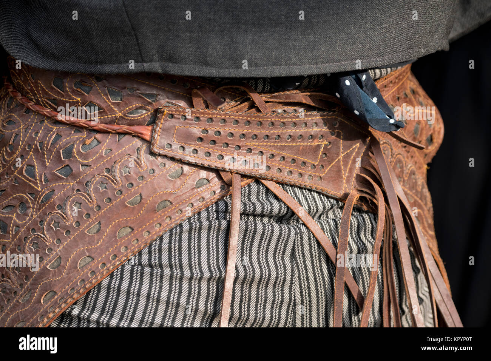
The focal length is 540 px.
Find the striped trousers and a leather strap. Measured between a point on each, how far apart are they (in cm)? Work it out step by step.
Striped trousers: pixel (260, 272), depth ≈ 44.9 cm
Leather strap: pixel (399, 235), depth ≈ 47.5 cm
Gap in the image plane ≈ 12.6 cm
Depth gap = 47.5 - 44.9 = 2.6 cm
Total distance = √(gap in the image plane² + depth gap²) = √(12.6² + 2.6²) = 12.9 cm
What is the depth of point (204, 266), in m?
0.438
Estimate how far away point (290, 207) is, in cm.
45.4
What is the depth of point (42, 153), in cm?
43.1
